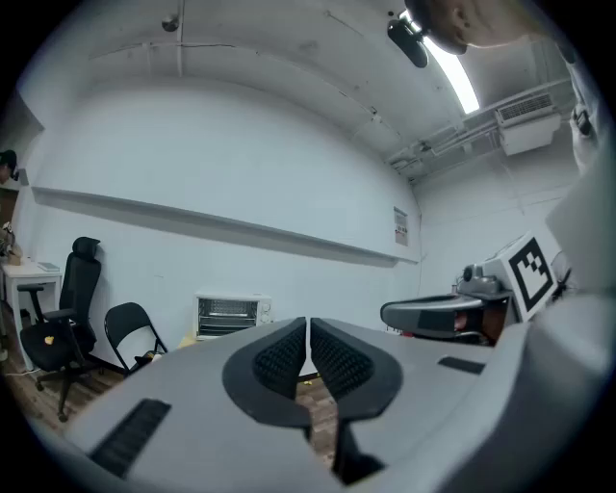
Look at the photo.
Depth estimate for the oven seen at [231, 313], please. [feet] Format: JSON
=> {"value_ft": 3.0}
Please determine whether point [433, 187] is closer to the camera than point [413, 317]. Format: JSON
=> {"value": false}
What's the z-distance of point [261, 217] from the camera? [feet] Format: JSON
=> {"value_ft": 3.6}
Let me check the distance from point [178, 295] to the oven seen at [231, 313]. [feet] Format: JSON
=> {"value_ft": 1.5}
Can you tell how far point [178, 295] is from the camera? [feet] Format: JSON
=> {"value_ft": 2.8}
